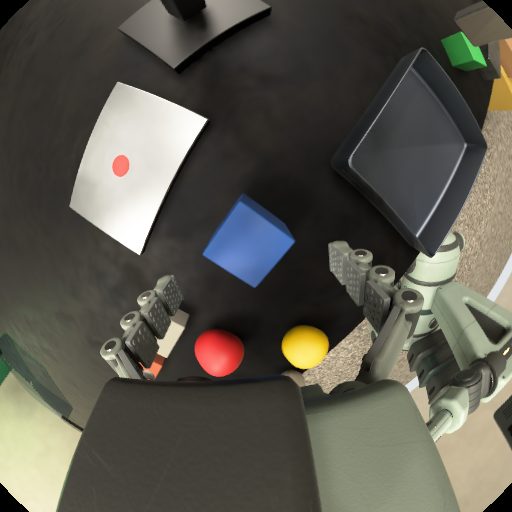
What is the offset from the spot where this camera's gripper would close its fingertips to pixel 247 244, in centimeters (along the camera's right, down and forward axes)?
(-0.4, -2.2, 2.8)

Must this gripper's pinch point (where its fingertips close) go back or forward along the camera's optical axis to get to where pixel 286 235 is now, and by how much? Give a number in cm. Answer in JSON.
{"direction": "forward", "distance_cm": 2.6}

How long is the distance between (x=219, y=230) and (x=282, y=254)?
59mm

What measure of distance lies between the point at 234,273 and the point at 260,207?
0.237 feet

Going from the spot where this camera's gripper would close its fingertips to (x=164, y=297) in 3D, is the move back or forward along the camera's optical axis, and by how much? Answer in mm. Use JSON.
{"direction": "back", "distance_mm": 20}

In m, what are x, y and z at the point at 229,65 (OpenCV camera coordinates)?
(-0.029, -0.208, 0.156)

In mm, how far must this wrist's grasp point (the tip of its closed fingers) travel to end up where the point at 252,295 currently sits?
128

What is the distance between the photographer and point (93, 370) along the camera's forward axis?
1.222 feet

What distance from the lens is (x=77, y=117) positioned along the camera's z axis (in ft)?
0.521

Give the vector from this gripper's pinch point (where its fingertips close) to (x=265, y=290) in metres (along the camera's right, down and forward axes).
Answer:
(0.016, 0.033, 0.118)

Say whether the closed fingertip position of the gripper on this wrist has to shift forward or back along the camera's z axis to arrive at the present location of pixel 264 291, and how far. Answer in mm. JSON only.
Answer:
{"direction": "forward", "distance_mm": 119}

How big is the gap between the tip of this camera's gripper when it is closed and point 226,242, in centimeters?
4.2

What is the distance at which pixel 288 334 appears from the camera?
27.1 centimetres

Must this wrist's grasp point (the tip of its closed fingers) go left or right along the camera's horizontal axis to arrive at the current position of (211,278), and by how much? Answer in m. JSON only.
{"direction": "left", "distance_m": 0.054}

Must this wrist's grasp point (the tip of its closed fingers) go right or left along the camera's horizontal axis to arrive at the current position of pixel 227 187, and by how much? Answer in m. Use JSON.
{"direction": "left", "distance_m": 0.028}

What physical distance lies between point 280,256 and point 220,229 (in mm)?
58

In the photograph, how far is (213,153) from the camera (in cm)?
19.9

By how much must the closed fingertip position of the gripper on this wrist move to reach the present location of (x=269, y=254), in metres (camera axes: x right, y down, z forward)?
(0.015, -0.013, 0.032)

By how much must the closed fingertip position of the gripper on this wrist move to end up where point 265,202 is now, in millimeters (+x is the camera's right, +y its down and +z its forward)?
(14, -71, 73)

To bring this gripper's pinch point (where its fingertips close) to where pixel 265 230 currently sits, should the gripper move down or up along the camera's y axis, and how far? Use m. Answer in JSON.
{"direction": "up", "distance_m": 0.034}
